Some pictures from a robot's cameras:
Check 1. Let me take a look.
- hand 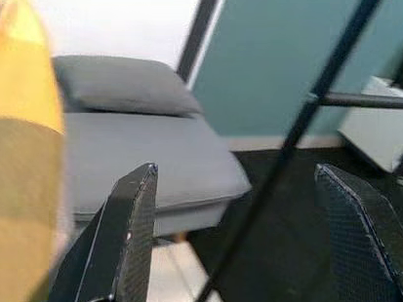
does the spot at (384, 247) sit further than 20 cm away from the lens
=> no
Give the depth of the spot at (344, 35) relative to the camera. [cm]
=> 45.3 cm
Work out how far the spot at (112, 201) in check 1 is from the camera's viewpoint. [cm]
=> 8.8 cm
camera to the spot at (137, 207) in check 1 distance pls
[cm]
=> 8.7 cm
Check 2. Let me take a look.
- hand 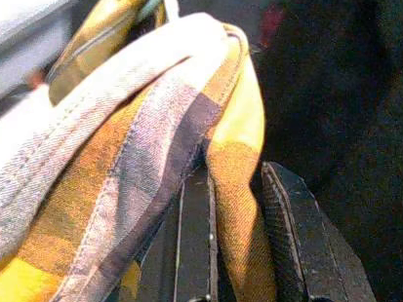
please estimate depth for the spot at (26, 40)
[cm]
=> 84.4 cm
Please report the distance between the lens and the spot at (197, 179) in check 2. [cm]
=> 9.3 cm
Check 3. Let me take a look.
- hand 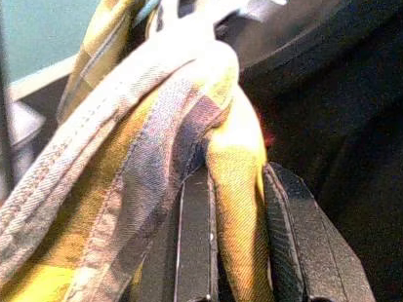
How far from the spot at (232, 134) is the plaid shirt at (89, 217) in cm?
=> 4.2 cm
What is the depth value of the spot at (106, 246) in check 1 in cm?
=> 7.7 cm
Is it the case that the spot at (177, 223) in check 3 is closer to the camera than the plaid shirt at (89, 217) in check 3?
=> yes
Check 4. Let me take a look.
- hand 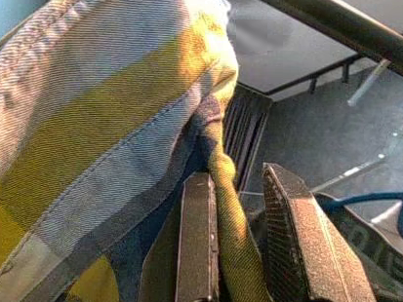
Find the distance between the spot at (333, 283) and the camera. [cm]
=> 6.9 cm
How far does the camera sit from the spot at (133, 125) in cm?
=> 9.7 cm
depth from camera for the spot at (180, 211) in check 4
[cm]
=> 8.5 cm
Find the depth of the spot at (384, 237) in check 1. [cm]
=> 7.8 cm
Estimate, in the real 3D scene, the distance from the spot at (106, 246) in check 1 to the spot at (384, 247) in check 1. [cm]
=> 5.3 cm
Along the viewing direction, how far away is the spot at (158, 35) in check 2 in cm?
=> 10.5 cm
